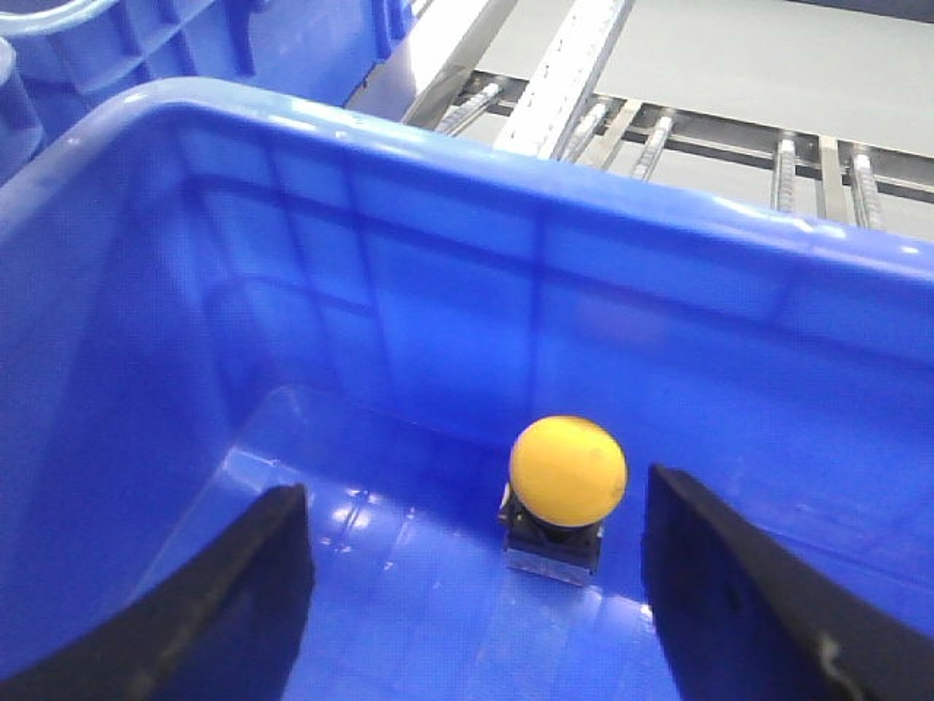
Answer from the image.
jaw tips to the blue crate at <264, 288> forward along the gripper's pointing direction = 7.2 inches
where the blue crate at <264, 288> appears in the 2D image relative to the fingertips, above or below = above
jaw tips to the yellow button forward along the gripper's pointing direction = 4.2 inches
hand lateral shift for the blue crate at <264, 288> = 3.3 inches to the left
